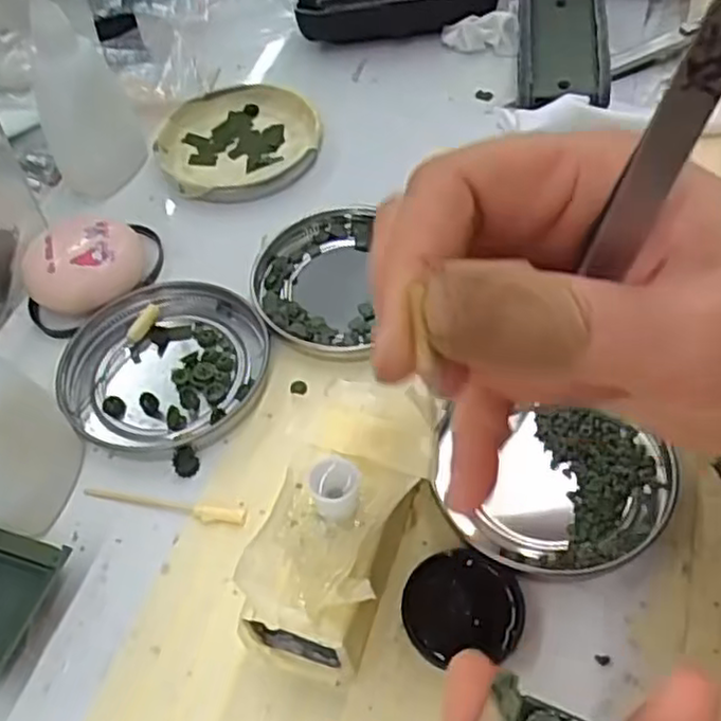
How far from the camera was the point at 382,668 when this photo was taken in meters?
0.23

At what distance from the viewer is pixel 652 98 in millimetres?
383

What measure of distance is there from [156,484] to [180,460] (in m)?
0.01

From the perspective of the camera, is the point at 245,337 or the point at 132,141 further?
the point at 132,141

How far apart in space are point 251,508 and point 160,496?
0.108 feet

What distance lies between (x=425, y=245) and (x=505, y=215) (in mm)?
20

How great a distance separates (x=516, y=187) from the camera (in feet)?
0.51

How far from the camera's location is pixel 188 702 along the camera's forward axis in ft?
0.74

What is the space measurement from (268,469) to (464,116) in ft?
0.73

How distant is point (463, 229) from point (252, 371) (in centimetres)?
16.1

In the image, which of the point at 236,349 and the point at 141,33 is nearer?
the point at 236,349

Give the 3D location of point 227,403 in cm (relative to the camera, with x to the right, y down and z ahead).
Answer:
(-5.0, 1.6, 29.0)

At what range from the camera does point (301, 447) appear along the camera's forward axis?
23.9 cm

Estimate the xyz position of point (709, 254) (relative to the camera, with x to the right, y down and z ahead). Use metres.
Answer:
(0.072, -0.022, 0.159)

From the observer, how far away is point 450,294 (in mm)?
139

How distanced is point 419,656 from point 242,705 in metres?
0.05

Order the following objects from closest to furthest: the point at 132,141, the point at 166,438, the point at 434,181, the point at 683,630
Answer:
the point at 434,181 → the point at 683,630 → the point at 166,438 → the point at 132,141

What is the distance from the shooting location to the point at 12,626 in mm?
241

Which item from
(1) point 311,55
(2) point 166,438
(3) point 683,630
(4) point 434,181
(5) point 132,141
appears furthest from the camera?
(1) point 311,55

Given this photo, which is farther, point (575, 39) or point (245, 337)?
point (575, 39)

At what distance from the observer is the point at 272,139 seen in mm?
387

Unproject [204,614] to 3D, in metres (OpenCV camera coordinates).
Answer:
(-0.049, 0.080, 0.242)

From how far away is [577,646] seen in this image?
228 mm
